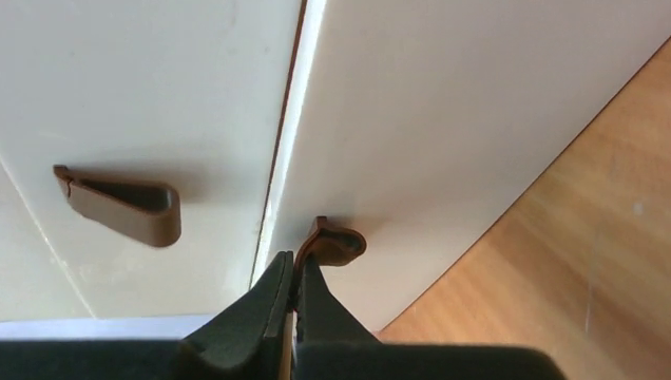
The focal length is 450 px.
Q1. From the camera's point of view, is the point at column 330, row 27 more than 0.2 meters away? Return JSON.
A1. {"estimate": false}

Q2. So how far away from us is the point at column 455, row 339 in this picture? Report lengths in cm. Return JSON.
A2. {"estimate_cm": 18.2}

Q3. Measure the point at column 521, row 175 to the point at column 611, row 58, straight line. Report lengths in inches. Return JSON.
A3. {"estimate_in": 1.7}

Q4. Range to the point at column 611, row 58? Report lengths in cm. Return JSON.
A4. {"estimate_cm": 10.1}

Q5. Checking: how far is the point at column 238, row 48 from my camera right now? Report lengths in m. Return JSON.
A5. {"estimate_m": 0.086}

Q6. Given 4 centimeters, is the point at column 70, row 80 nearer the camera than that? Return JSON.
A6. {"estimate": false}

